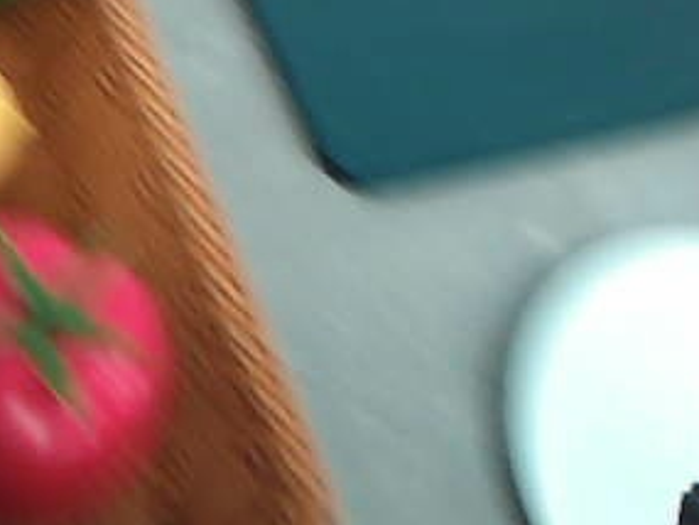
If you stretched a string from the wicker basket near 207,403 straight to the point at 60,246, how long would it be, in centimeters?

Roughly 6.2 cm in a straight line.

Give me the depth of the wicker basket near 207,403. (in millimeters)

I'd estimate 321 mm.

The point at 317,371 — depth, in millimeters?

Estimated at 386 mm.

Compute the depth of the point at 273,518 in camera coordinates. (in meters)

Roughly 0.295 m from the viewpoint.

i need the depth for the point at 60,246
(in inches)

The point at 60,246 sits about 11.9 in away.

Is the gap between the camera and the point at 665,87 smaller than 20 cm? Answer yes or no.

No

